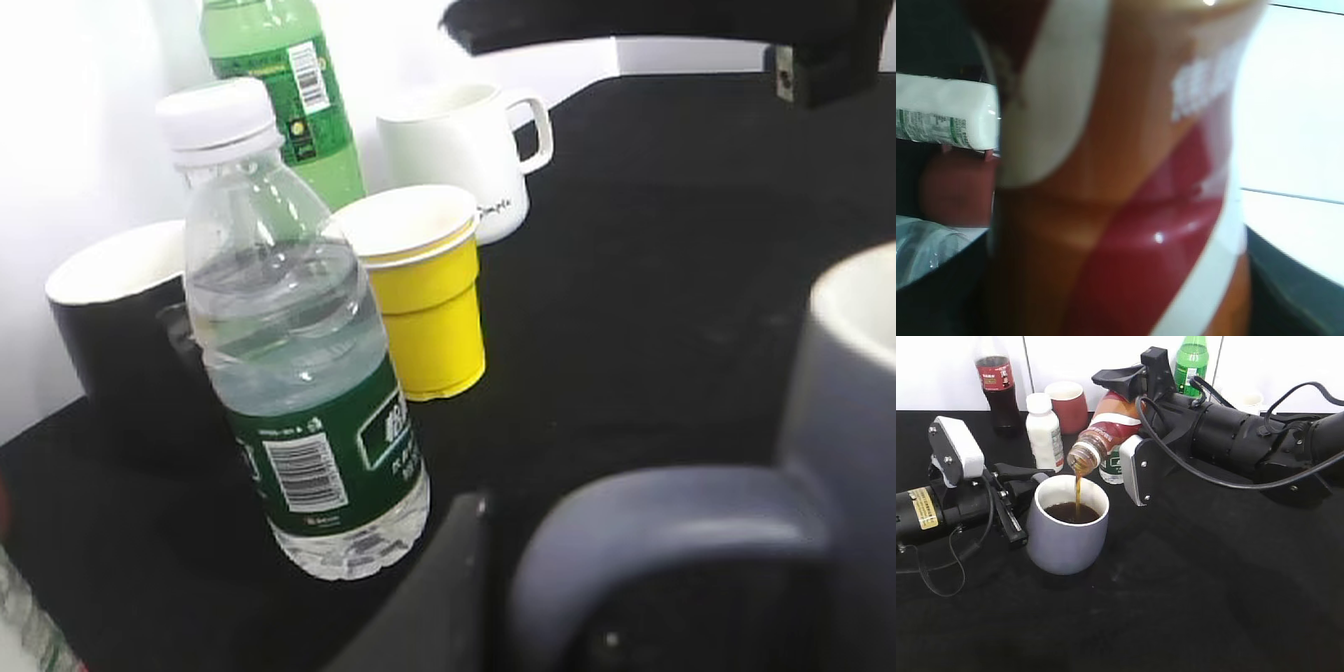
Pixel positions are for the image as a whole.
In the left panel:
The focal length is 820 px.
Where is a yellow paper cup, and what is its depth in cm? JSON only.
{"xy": [420, 289], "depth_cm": 35.8}
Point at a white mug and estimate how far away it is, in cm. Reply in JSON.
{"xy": [462, 154], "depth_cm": 52.2}
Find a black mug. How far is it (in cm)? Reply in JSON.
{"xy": [119, 331], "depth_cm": 34.3}
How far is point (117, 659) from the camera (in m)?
0.279
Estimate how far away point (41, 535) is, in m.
0.347
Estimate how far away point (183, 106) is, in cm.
23.3
